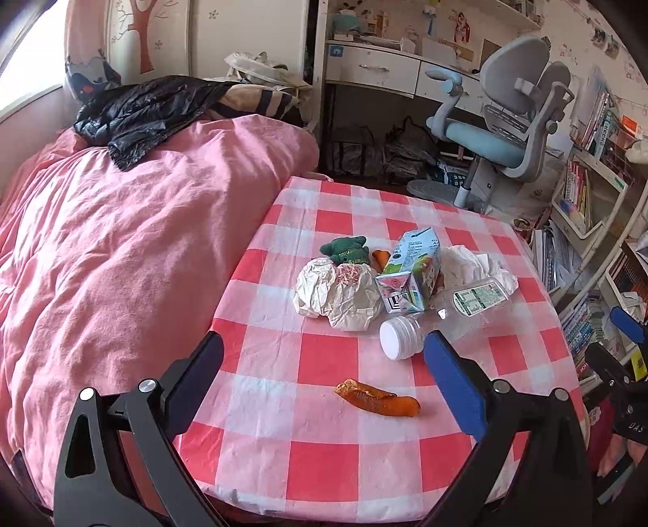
At what distance from the camera does point [438, 150] appear? Answer: 141.9 cm
Which is farther out, point [328, 289] or point [515, 132]? Answer: point [515, 132]
Depth to point [512, 369], please. Answer: 21.9 cm
So how far away from us is point [467, 160] in this picture? Answer: 130.5 cm
